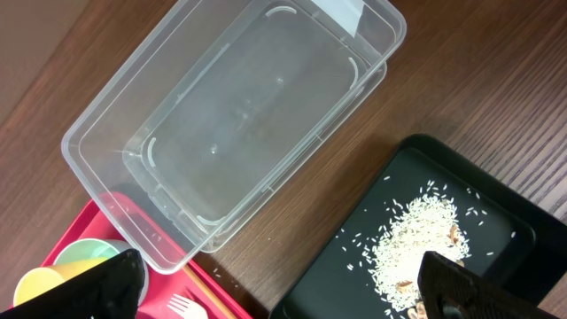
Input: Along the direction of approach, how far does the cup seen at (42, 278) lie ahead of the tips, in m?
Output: About 0.149 metres
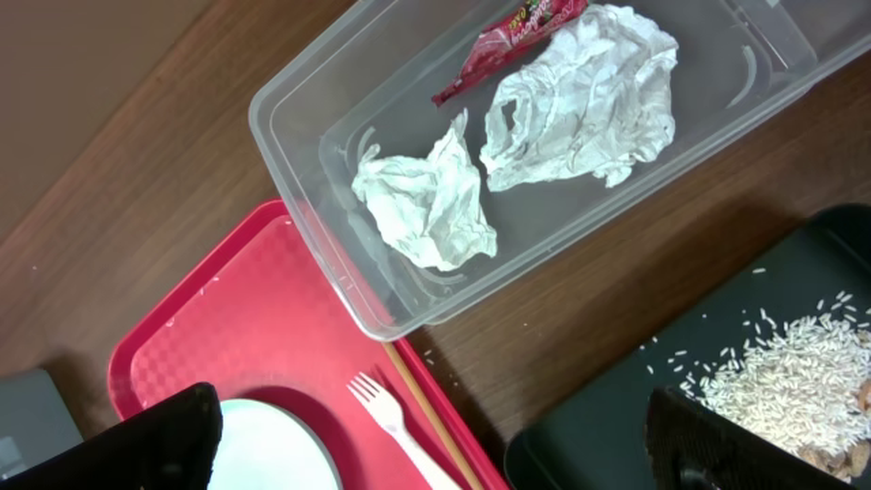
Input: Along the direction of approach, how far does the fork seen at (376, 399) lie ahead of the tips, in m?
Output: About 0.204 metres
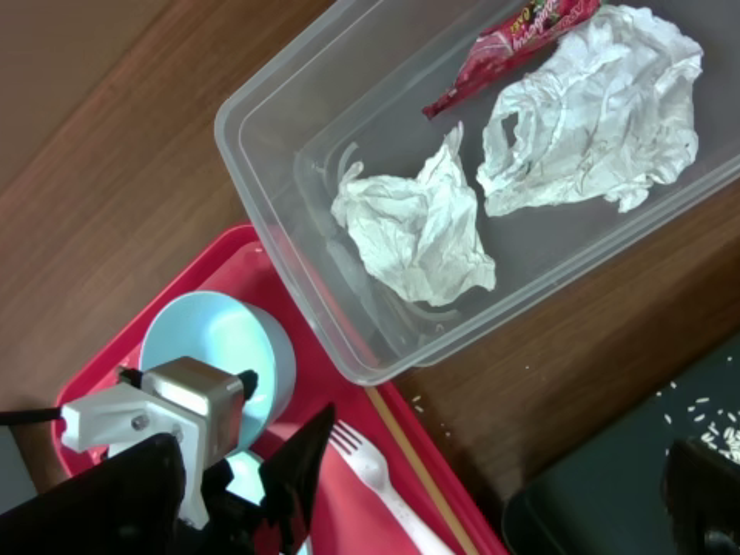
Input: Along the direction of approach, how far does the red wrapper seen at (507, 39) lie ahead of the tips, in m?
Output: About 0.282 metres
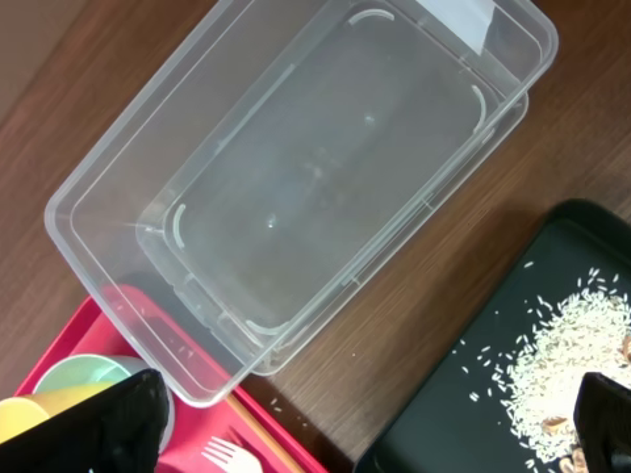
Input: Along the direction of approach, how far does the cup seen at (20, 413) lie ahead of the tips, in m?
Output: About 0.148 metres
